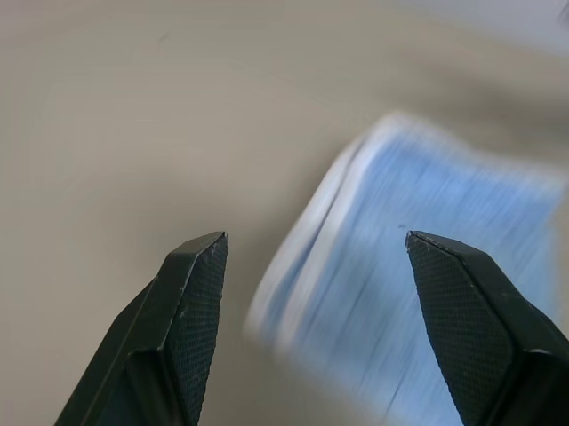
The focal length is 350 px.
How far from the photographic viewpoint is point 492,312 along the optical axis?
0.207ft

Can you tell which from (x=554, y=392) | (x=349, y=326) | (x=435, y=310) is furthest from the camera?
(x=349, y=326)

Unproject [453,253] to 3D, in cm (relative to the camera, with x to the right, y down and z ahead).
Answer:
(3.8, 0.9, 7.8)

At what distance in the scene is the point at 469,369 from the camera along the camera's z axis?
69mm

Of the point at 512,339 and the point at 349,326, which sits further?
the point at 349,326

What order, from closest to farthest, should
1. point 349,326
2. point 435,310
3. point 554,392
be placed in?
point 554,392, point 435,310, point 349,326

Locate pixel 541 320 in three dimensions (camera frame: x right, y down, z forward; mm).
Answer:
(46, 19, 61)

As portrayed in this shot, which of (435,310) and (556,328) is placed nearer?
(556,328)

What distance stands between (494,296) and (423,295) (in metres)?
0.031

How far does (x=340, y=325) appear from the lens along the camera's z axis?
0.578ft

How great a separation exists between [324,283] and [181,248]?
0.383 feet

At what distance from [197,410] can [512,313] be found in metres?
0.064

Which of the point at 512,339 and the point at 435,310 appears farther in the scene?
the point at 435,310

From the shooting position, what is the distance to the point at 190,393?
68 mm

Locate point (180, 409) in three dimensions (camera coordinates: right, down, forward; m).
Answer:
(-0.019, 0.036, 0.064)

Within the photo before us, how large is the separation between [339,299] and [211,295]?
0.113 m

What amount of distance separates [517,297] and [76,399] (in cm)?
7.8

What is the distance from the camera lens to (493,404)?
62 millimetres

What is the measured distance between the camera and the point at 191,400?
68 mm

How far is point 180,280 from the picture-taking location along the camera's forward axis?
0.070 m

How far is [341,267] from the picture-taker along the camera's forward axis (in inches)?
7.72

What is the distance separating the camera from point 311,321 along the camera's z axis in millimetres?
176

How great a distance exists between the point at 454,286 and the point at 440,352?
0.060 feet
